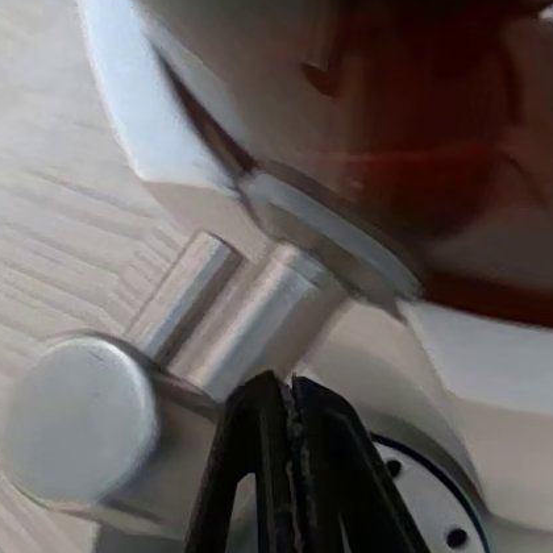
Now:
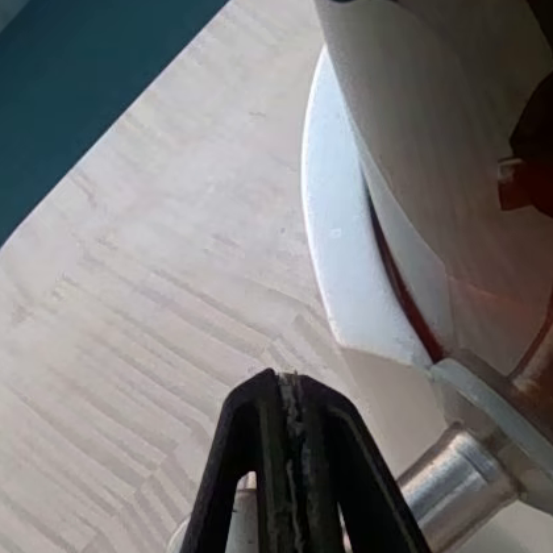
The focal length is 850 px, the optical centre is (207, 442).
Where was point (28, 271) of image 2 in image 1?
out of view
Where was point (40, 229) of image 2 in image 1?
out of view
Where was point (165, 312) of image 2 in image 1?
[42, 210]
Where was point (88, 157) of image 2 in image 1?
out of view
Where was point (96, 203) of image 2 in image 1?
out of view
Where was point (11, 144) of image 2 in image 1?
out of view
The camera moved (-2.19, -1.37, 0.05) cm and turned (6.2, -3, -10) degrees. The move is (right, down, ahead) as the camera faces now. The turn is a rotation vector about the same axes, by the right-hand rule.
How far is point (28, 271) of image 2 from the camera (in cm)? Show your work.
Same point in image 1: out of view, so can't triangulate
Depth by eye ≈ 49.9 cm
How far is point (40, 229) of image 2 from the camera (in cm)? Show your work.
Same point in image 1: out of view, so can't triangulate
Depth by eye ≈ 50.8 cm
